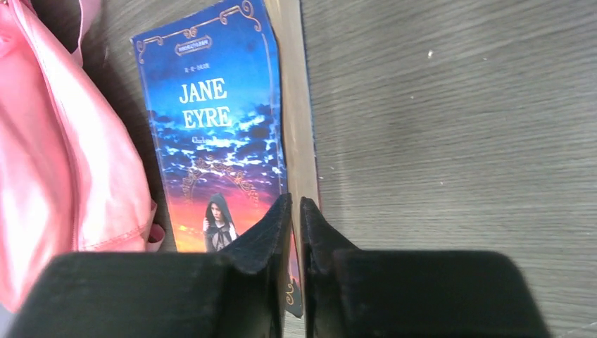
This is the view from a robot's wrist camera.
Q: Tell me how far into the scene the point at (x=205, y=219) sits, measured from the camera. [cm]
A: 25 centimetres, roughly.
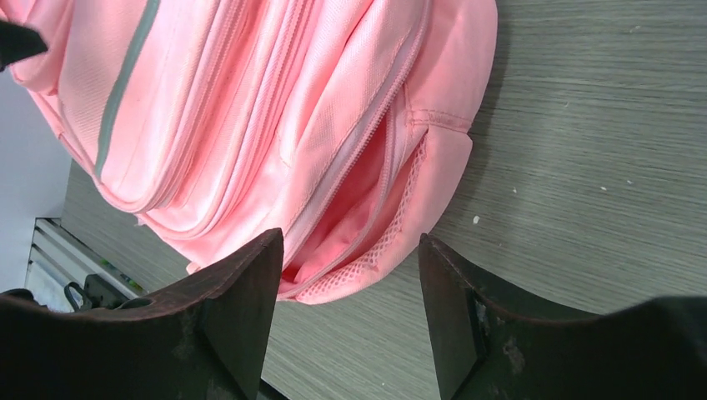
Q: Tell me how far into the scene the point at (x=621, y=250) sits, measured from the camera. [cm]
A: 19 centimetres, roughly.
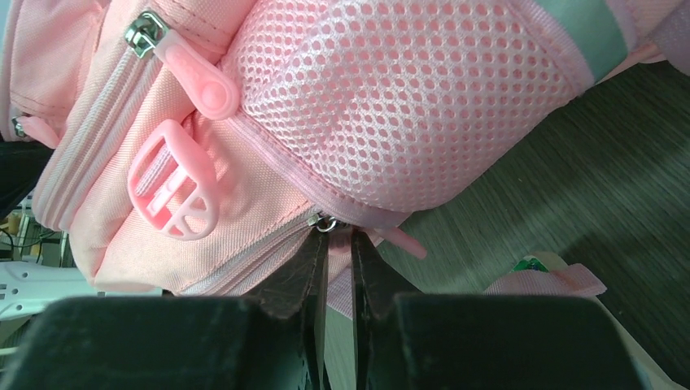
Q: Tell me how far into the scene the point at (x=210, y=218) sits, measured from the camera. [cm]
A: 12 centimetres, roughly.
